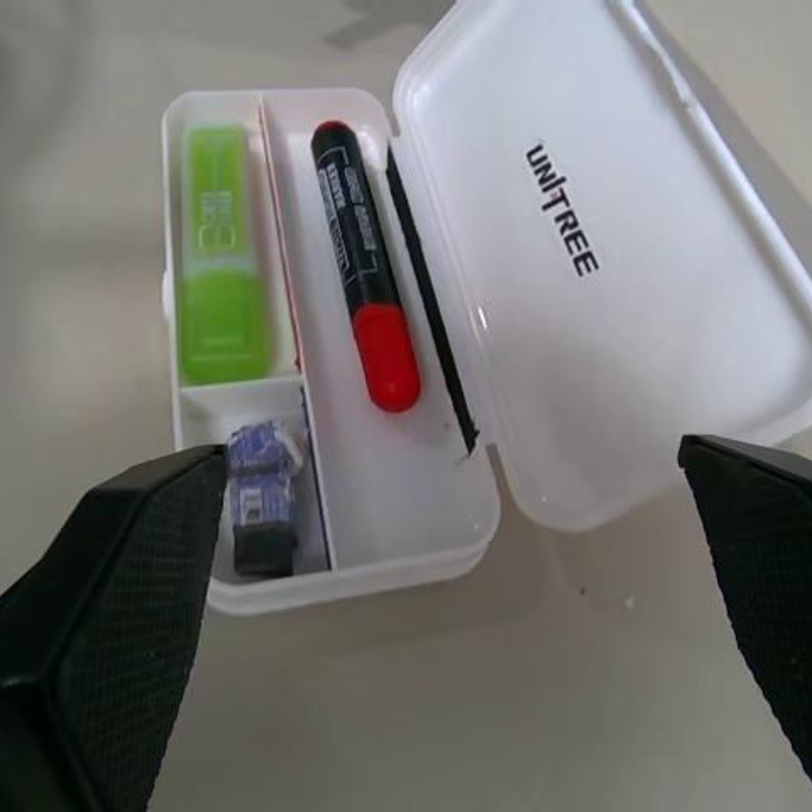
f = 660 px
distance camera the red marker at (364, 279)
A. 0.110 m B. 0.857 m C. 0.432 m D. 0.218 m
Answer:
D
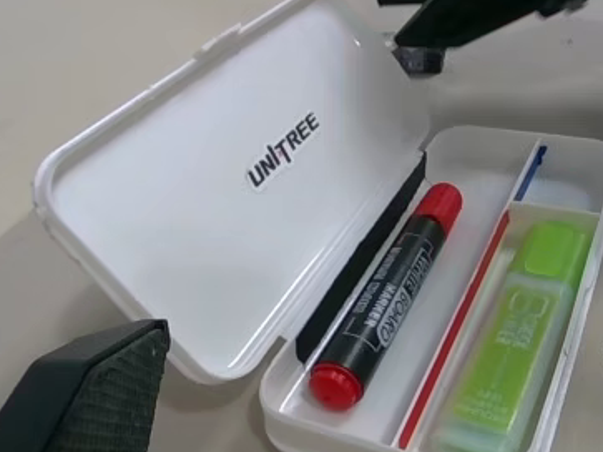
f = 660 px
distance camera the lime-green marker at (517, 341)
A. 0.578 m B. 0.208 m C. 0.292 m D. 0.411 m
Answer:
B
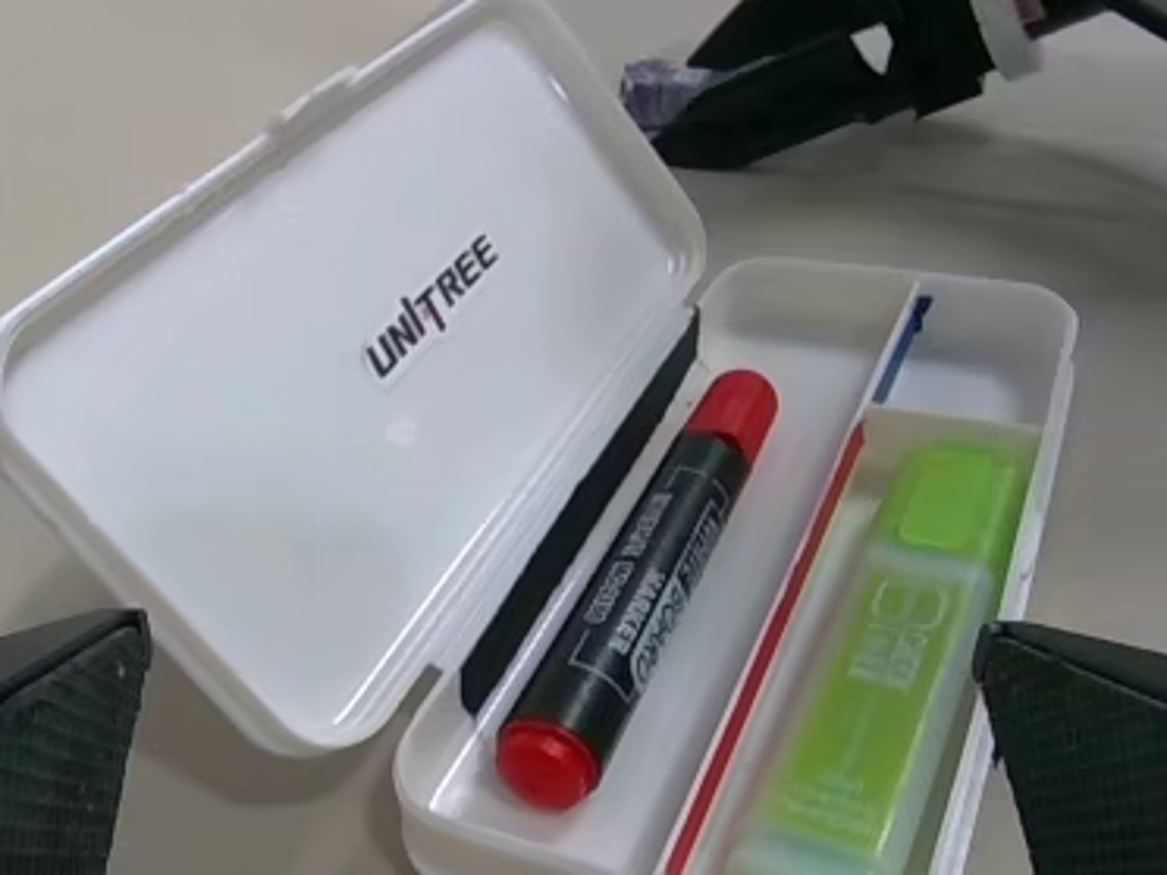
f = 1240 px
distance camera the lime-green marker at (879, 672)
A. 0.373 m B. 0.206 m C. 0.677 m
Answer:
B
